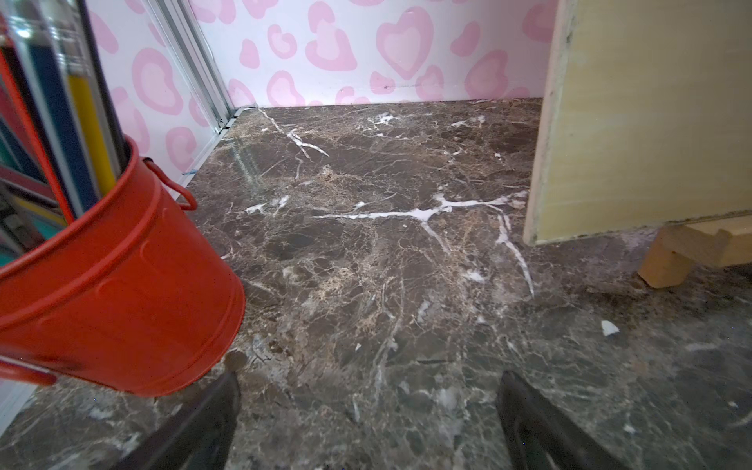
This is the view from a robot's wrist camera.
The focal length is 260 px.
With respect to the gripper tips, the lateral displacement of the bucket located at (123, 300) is one hundred six millimetres left.
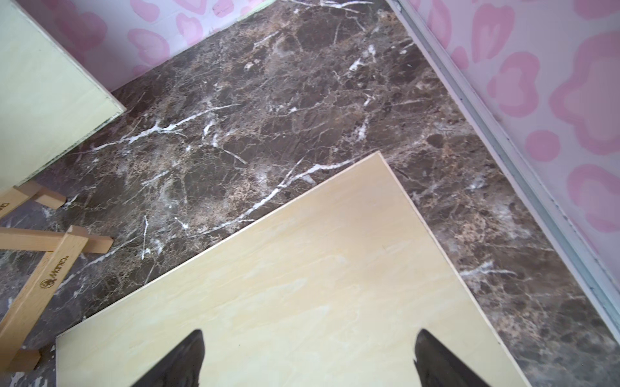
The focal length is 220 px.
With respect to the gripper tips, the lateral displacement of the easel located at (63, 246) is two hundred seventy-seven millimetres left.
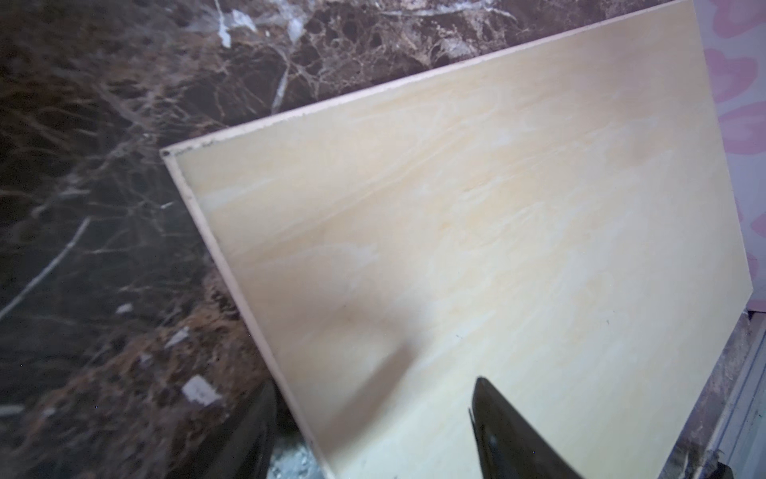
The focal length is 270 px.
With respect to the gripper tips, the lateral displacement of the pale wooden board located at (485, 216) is fifty-six millimetres right.
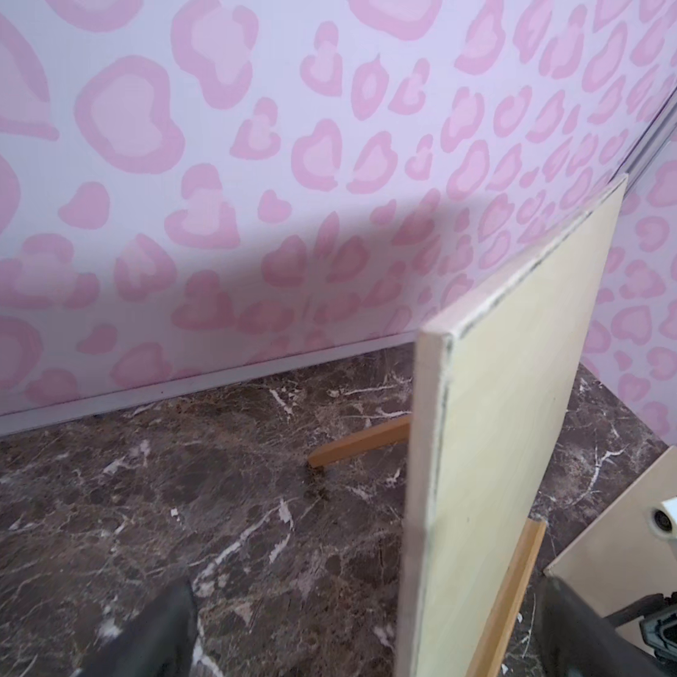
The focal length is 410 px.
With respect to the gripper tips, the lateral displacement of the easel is twenty-four millimetres left.
